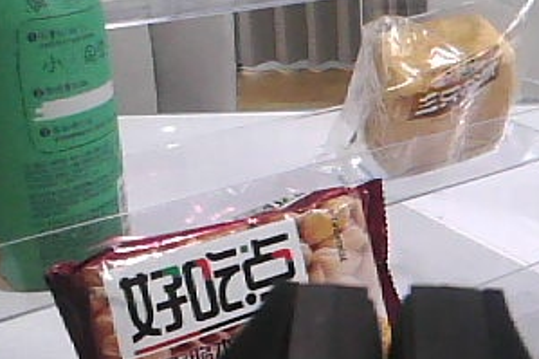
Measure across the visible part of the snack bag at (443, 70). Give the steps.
Actual size ≈ 8.5 cm
Opposite edges: (360, 46), (516, 92)
Size in the image = √((516 - 360)² + (92 - 46)²) = 163 px
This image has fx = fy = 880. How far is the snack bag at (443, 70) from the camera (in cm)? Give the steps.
Distance from the camera = focal length × actual size / size in the image = 880 × 8.5 / 163 = 45.9 cm
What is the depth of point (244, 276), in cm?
34.7
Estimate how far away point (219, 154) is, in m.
0.808
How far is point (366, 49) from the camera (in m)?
0.442
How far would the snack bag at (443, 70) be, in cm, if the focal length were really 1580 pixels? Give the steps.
Distance from the camera = focal length × actual size / size in the image = 1580 × 8.5 / 163 = 82.4 cm
